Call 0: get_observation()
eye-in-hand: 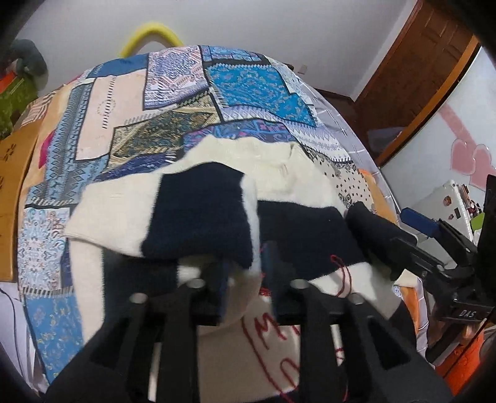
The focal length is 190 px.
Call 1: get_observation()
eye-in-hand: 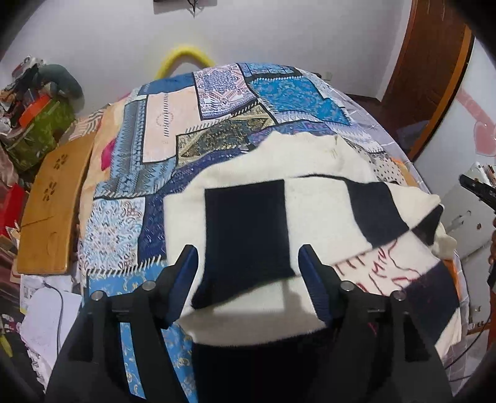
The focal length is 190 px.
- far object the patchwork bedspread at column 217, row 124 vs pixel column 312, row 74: Pixel column 312, row 74.
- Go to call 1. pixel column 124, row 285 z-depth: 9 inches.
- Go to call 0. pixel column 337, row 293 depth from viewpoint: 7 inches.
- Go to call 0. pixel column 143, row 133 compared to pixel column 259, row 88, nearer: Pixel column 143, row 133.
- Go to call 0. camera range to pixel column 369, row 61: 54 inches.
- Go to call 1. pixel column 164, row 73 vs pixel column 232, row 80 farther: Pixel column 164, row 73.
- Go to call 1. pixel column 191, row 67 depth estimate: 44 inches.
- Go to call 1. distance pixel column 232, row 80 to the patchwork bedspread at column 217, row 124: 9 inches.
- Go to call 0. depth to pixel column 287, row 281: 3 inches.
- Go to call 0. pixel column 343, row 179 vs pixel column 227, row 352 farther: Pixel column 343, row 179.
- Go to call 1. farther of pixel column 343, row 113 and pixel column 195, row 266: Pixel column 343, row 113.
